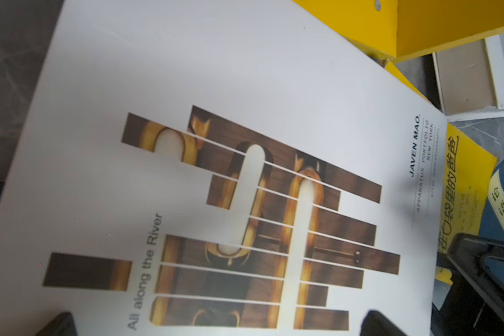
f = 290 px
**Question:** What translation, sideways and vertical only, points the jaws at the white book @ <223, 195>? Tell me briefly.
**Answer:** Slide 0.003 metres right and 0.019 metres up.

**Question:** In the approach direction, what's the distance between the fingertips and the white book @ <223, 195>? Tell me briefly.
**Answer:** Still 0.046 metres.

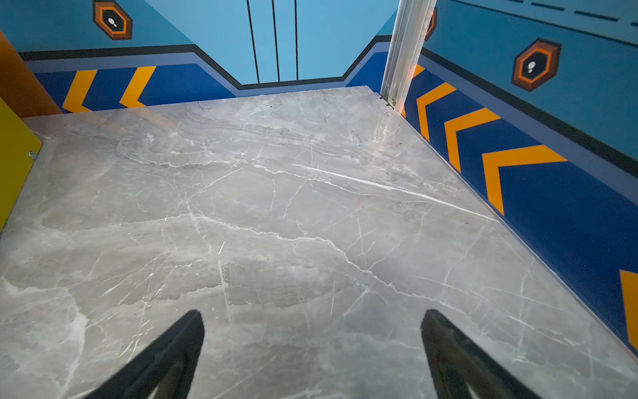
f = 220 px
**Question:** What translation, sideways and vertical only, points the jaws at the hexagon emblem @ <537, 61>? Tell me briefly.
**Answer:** Slide 0.243 metres right and 0.098 metres up.

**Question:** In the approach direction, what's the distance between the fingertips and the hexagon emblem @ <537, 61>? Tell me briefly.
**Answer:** Still 0.207 metres.

